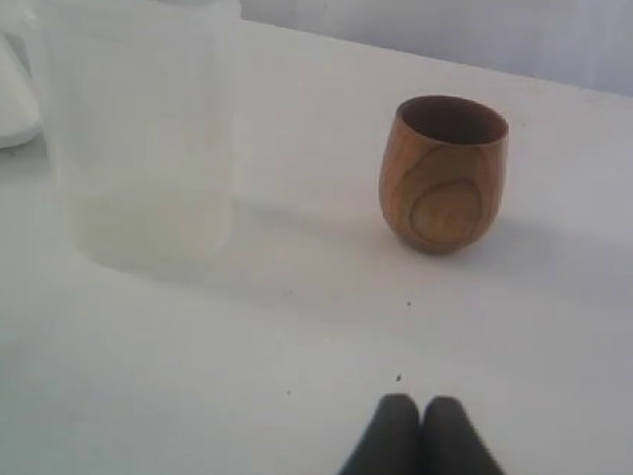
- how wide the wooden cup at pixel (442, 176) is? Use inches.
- roughly 2.7 inches
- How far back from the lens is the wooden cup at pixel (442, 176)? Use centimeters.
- I'd estimate 39.1 centimeters.
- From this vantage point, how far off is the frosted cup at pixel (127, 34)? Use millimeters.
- About 305 millimeters from the camera.
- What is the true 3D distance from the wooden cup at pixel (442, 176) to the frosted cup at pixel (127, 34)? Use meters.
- That's roughly 0.167 meters.
